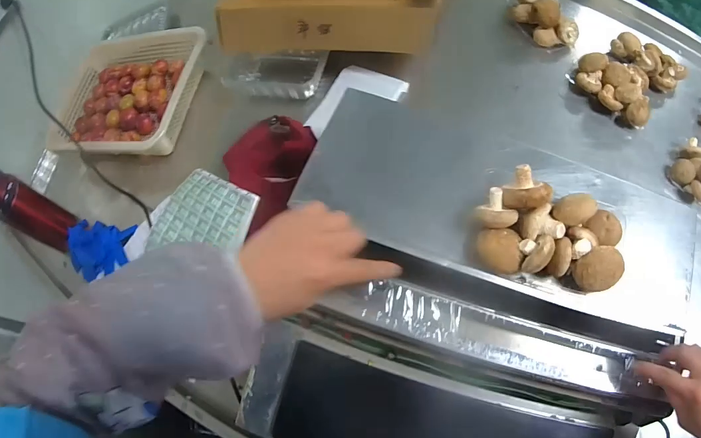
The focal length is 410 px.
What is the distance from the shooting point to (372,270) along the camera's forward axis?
33.8 cm

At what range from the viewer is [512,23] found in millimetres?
691

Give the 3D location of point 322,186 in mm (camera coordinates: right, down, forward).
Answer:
(-31, -36, 452)

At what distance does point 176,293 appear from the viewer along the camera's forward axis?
0.895 ft

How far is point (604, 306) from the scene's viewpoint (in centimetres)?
38.7

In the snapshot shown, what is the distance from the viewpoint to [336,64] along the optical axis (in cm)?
67.8

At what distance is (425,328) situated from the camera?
39.2 cm

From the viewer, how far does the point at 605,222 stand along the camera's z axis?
370 mm

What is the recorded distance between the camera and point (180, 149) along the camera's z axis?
0.71 meters

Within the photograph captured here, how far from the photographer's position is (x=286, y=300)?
0.32m
